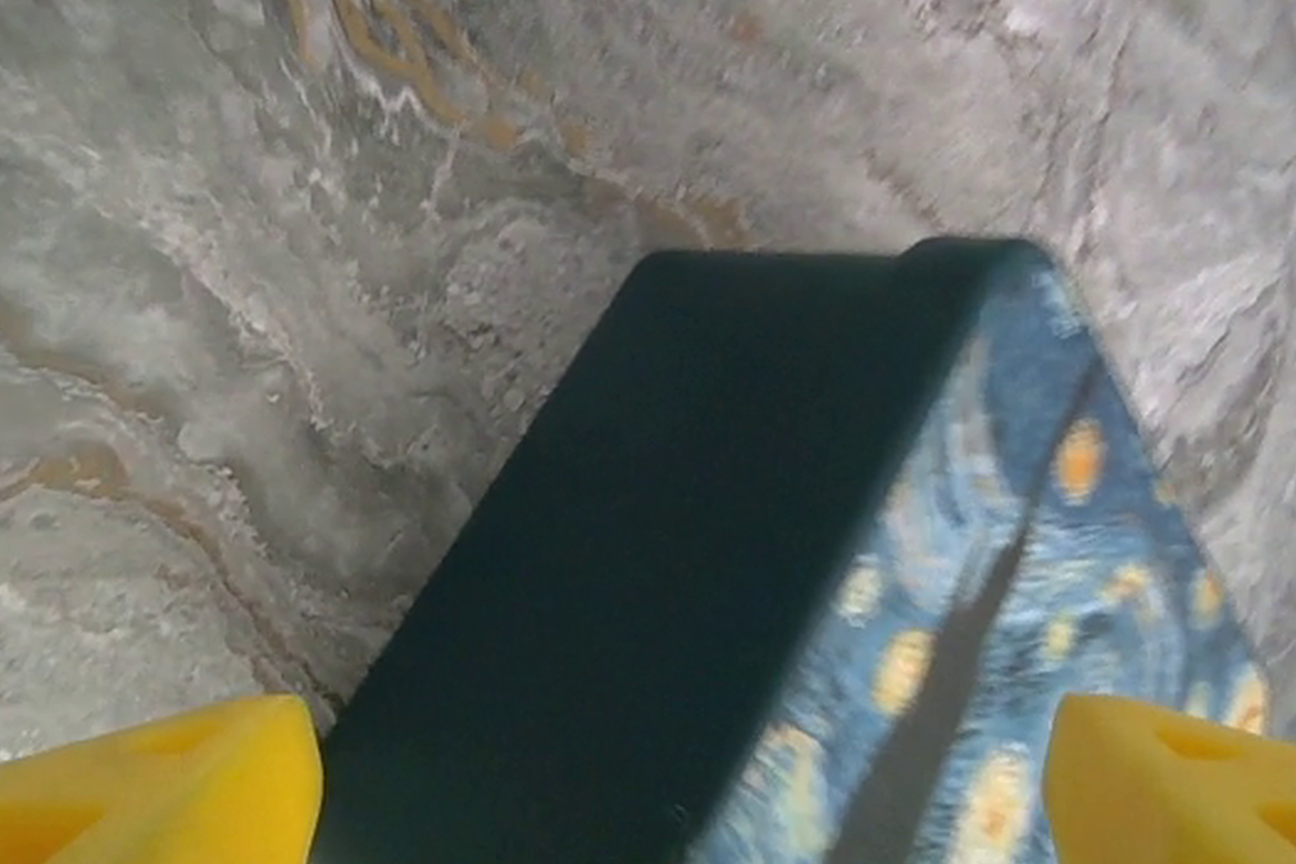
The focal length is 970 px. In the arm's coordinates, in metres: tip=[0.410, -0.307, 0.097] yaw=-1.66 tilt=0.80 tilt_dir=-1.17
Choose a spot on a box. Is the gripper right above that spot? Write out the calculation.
Box: pixel (702, 608)
Spot straight below the gripper: (343, 575)
Offset right in the picture ≈ 0.022 m
Offset up in the picture ≈ 0.004 m
Picture right, in the arm's axes = (cos(yaw), sin(yaw)) = (cos(-1.66), sin(-1.66)) = (-0.089, -0.996)
Picture up, in the arm's axes = (-sin(yaw), cos(yaw)) = (0.996, -0.089)
Move = offset right * picture right + offset up * picture up = 0.022 * (-0.089, -0.996) + 0.004 * (0.996, -0.089) = (0.002, -0.022) m
New position = tip + move = (0.410, -0.307) + (0.002, -0.022) = (0.412, -0.329) m
Length of the move = sqrt(0.002^2 + (-0.022)^2) = 0.022 m
Lined up (within 0.02 m)? 0.022 >= 0.02, so no
